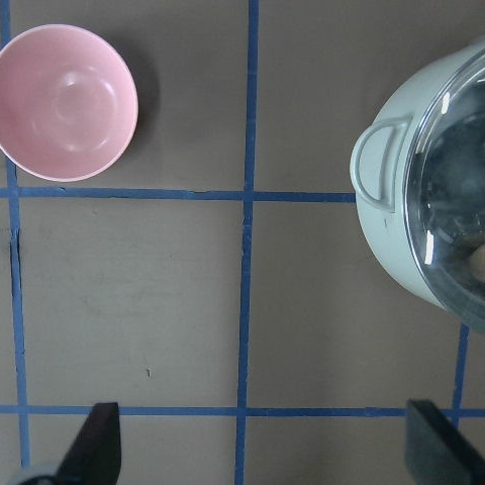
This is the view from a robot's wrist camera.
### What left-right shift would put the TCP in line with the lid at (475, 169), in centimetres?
right by 22.9 cm

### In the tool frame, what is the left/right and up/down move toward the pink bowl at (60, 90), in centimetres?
left by 17.1 cm; up by 17.5 cm

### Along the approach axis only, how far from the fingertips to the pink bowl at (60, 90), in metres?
approx. 0.314 m

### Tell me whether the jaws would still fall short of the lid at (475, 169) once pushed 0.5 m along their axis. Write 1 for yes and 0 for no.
0

